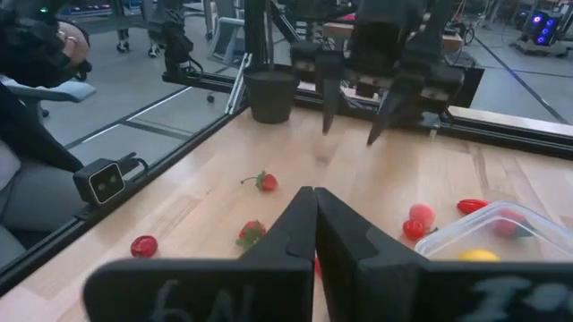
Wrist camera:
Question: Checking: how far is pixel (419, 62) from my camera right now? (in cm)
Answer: 29 cm

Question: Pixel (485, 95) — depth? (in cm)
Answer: 319 cm

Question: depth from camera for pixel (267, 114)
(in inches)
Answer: 24 in

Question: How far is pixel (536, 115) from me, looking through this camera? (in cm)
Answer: 277 cm

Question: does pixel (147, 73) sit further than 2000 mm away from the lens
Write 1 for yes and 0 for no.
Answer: 1

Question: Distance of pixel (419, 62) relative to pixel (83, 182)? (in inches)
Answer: 16 in

